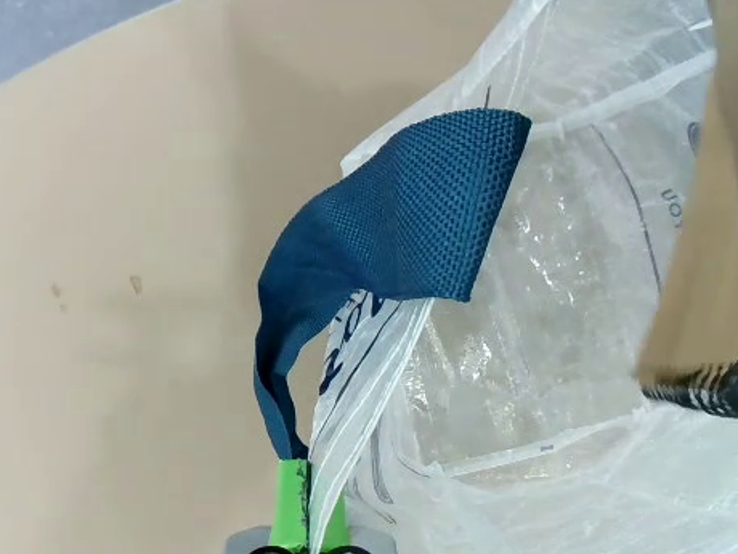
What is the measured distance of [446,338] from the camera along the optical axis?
39.2 centimetres

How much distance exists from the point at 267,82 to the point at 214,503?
0.305 m

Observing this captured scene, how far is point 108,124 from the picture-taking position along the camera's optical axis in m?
0.387

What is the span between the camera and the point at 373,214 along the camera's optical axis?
0.150m

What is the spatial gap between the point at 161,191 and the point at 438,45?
236 millimetres

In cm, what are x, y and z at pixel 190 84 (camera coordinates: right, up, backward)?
(-12.9, 14.4, -39.8)

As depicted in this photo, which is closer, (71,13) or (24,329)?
(24,329)

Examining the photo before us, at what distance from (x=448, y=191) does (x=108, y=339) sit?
315mm

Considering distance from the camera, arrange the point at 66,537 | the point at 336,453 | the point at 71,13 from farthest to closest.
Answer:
the point at 71,13 → the point at 66,537 → the point at 336,453

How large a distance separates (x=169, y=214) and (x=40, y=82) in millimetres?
156

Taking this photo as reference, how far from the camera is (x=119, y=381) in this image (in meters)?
0.372

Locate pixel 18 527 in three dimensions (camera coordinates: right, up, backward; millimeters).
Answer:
(-262, -182, -348)

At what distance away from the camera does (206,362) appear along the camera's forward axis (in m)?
0.382

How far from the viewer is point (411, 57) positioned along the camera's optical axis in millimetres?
423

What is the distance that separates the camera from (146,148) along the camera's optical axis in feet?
1.279

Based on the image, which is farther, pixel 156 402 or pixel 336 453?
pixel 156 402

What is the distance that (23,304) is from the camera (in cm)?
36.6

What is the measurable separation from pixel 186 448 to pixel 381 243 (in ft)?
0.948

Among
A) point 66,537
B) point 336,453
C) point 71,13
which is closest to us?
point 336,453

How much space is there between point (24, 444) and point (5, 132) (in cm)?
23.6

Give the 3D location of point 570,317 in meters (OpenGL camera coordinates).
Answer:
(0.147, -0.027, -0.405)

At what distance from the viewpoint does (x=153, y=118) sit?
1.287 feet
